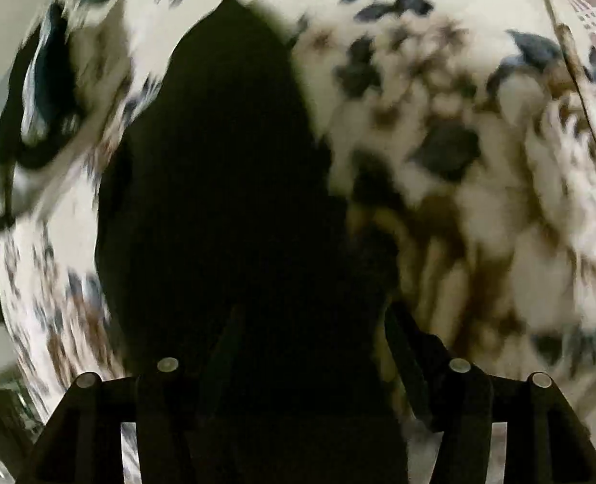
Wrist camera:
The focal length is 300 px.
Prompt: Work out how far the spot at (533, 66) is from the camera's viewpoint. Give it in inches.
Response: 4.8 in

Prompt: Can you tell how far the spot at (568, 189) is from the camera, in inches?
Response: 4.7 in

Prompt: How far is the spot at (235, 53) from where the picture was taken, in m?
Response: 0.200 m

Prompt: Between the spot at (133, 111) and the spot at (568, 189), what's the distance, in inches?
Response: 15.2 in

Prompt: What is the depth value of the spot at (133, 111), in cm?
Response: 26.3 cm

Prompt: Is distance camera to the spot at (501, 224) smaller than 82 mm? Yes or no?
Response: No

